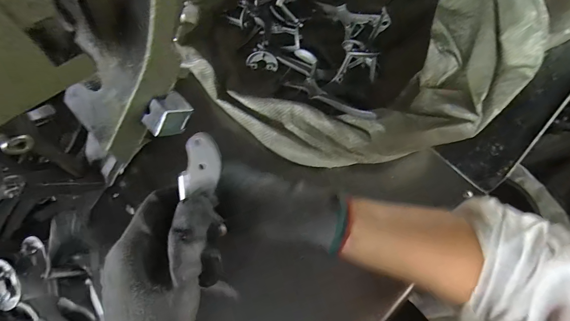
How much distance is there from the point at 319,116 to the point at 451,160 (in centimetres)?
20.6

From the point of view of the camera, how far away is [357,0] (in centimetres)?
56.4

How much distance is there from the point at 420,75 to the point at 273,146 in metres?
0.212

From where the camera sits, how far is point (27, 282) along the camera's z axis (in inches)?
10.56

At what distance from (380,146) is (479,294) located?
0.539 ft

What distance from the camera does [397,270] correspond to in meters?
0.236

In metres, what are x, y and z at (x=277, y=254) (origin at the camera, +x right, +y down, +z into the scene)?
(-0.009, 0.113, 0.357)

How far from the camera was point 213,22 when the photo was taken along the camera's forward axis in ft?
1.530

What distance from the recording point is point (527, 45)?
0.316 metres

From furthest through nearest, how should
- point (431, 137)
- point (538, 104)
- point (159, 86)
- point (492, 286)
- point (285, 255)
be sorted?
1. point (538, 104)
2. point (285, 255)
3. point (431, 137)
4. point (492, 286)
5. point (159, 86)

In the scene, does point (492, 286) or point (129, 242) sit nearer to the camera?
point (129, 242)

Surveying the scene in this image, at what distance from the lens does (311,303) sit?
350mm

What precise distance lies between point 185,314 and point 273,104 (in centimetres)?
26.1

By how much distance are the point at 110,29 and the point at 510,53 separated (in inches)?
15.26

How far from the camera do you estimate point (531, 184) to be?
0.589 meters

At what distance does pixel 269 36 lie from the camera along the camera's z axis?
45.6 centimetres

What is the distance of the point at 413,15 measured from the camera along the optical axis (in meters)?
0.513

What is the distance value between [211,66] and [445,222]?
1.093 feet

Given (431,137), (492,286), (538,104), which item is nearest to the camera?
(492,286)

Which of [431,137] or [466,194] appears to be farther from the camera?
[466,194]

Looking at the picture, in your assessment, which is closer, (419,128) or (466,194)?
(419,128)

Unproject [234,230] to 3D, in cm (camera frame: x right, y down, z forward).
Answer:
(-3.9, 5.4, 23.0)

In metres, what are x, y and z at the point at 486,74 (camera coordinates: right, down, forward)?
(0.222, -0.095, 0.328)
